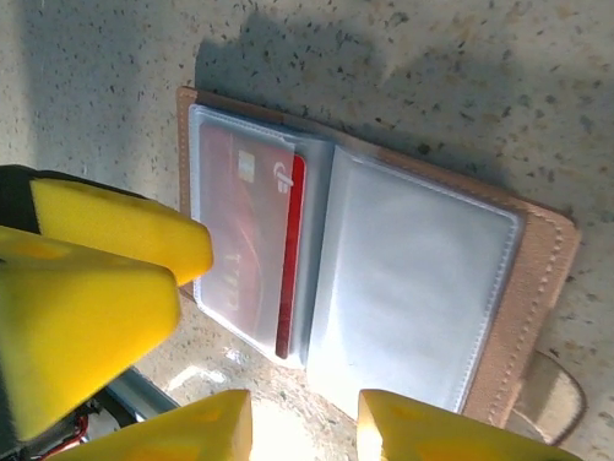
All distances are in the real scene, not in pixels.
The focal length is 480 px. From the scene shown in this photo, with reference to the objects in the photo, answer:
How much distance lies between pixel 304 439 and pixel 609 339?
0.476ft

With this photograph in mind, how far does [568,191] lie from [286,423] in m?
0.167

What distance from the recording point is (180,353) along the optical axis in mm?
280

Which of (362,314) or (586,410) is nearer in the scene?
(586,410)

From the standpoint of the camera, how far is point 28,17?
0.285m

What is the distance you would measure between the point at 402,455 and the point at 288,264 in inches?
4.34

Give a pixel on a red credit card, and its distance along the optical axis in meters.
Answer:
(253, 244), 0.182 meters

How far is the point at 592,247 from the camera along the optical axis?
4.66 inches

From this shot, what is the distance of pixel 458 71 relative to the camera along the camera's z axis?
127mm

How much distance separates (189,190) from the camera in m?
0.216

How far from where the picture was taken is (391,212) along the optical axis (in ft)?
0.462

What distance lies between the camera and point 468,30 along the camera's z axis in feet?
0.403

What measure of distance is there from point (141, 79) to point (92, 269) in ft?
0.510

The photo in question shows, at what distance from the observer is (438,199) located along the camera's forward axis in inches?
5.12

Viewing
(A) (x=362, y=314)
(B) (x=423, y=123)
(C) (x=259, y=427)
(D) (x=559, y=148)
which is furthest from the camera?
(C) (x=259, y=427)

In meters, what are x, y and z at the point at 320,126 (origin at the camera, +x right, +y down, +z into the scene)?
(0.005, -0.035, 0.162)

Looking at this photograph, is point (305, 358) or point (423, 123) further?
point (305, 358)

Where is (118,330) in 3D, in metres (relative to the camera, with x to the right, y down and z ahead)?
(-0.039, 0.021, 0.099)
